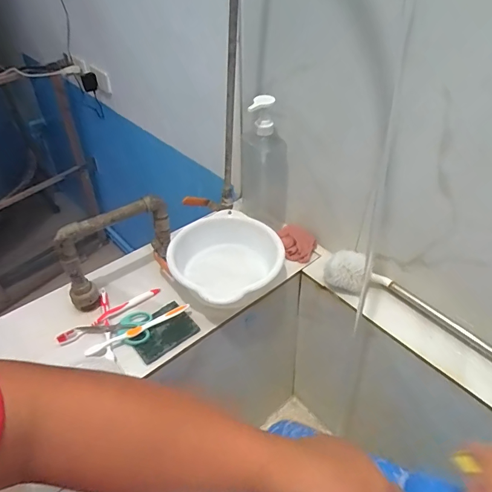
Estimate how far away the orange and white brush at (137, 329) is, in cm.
63.2
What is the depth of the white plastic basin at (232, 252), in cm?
71.5
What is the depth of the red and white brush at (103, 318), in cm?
66.3
